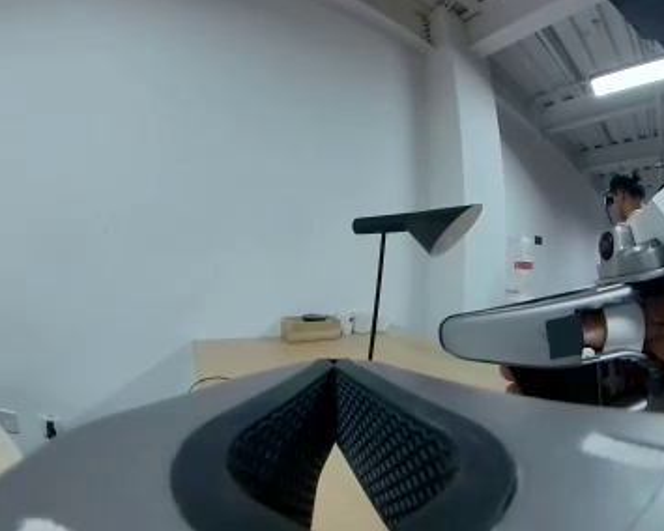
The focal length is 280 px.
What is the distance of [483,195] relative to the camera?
1684 millimetres

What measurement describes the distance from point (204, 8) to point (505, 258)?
2542 mm

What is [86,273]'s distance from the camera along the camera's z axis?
825 mm

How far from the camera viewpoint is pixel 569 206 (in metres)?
3.746

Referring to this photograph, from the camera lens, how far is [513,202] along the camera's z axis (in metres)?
2.580

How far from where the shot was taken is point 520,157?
8.891ft

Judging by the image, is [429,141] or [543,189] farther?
[543,189]

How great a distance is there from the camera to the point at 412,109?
5.448 feet

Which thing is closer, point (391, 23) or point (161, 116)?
point (161, 116)

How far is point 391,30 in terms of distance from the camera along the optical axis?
1.544m

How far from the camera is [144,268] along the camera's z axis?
936 mm

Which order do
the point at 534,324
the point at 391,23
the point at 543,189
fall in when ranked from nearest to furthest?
the point at 534,324 < the point at 391,23 < the point at 543,189

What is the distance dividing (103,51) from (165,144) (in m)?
0.506

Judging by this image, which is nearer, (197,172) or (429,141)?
(197,172)

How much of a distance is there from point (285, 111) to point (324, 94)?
270mm

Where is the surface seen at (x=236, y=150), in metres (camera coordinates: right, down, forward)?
(-0.404, -0.481, 1.089)

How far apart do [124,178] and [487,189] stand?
6.602 feet

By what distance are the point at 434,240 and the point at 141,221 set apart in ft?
3.255

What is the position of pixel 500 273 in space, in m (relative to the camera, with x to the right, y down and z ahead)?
(1.163, 0.080, 1.807)

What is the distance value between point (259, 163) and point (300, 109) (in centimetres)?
36.7

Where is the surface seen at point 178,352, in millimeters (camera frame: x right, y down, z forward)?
(-591, 351, 1012)

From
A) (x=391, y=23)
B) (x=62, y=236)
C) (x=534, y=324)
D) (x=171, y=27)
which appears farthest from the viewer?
(x=391, y=23)

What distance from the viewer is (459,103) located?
5.161 feet
